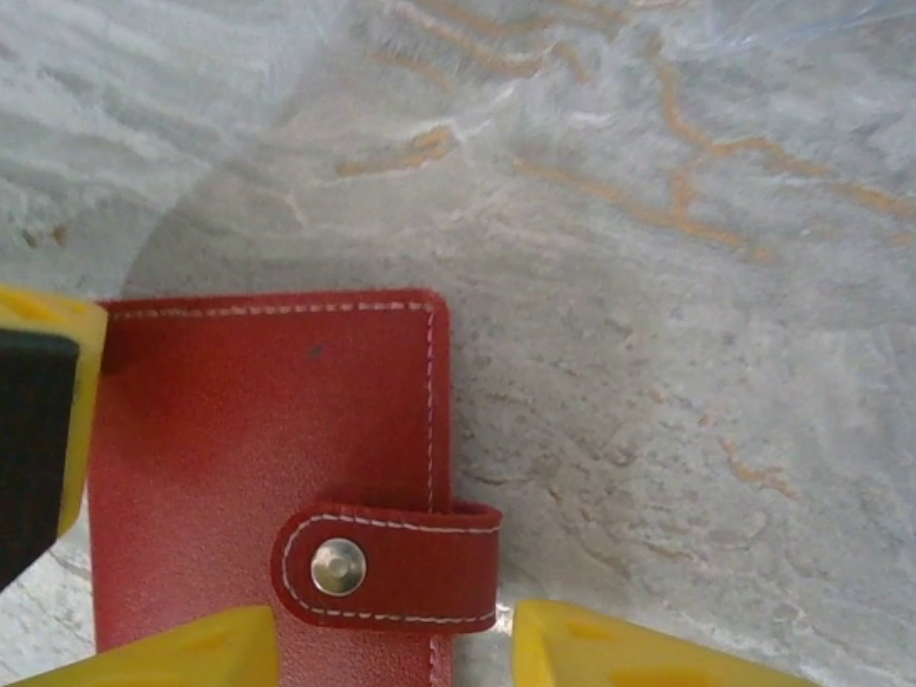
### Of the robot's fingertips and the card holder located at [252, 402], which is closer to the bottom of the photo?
the robot's fingertips

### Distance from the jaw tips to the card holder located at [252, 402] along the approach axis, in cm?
4.0cm

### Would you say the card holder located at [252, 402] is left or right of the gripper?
left

